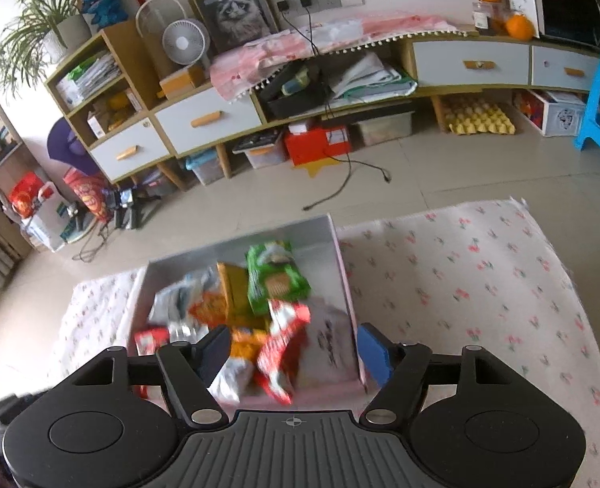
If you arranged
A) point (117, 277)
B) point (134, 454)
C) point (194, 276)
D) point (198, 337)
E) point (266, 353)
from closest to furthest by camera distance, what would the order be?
point (134, 454)
point (266, 353)
point (198, 337)
point (194, 276)
point (117, 277)

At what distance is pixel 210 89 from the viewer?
864 millimetres

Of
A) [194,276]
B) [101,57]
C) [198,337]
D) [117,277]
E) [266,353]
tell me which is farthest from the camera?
[101,57]

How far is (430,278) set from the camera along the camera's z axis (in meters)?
0.292

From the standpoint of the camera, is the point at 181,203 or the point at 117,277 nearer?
the point at 117,277

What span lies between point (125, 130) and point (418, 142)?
111.1 centimetres

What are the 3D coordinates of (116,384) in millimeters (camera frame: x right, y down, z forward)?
(-48, 36, 61)

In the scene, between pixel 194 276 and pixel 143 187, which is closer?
pixel 194 276

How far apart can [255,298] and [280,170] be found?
0.902 m

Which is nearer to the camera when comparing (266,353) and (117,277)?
(266,353)

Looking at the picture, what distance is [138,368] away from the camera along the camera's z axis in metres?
0.077

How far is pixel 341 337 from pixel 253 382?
86mm

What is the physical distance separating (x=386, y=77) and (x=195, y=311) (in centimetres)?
90.8

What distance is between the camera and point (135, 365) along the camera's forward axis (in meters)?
0.076

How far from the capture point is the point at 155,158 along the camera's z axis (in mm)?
1064

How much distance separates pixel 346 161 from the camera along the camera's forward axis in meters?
1.017

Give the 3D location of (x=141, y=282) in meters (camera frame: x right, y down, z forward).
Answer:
(-0.202, 0.047, 0.340)

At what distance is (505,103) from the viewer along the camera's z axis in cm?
101.5

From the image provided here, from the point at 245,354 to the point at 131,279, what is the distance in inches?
11.68

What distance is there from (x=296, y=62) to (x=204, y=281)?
0.778 m

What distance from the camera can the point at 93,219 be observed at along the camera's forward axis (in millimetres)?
1381

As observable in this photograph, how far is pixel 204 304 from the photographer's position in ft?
0.950

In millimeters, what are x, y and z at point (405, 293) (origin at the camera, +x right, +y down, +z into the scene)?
(109, 50, 290)
